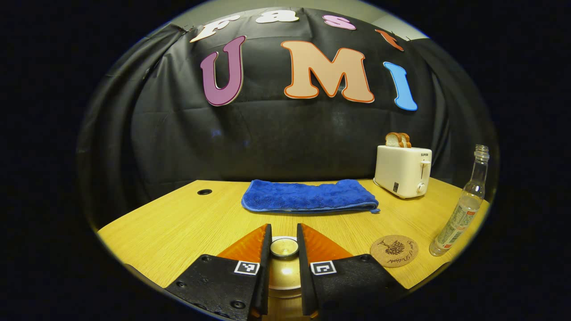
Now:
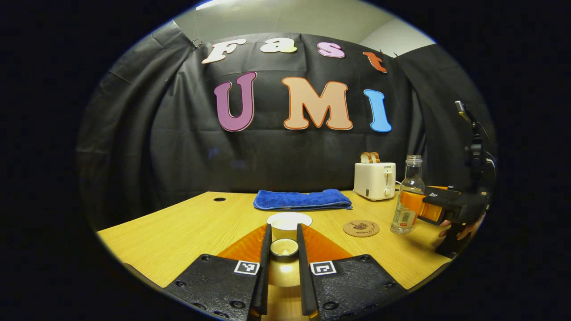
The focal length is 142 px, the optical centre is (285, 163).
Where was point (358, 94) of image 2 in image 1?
[378, 65]
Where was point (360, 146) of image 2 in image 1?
[383, 124]
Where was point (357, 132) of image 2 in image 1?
[379, 107]
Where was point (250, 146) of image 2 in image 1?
[241, 122]
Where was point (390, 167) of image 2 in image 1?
[426, 155]
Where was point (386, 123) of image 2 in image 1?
[411, 100]
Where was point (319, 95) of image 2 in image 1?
[330, 60]
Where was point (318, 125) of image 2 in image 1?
[331, 94]
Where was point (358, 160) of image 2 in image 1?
[382, 142]
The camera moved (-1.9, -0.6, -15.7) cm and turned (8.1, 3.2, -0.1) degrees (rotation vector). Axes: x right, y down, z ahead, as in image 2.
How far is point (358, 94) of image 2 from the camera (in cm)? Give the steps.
Same point in image 1: (378, 65)
Lens distortion: too large to triangulate
Depth by eye ≈ 60.5 cm
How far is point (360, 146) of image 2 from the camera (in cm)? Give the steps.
Same point in image 1: (383, 124)
Lens distortion: too large to triangulate
Depth by eye ≈ 62.5 cm
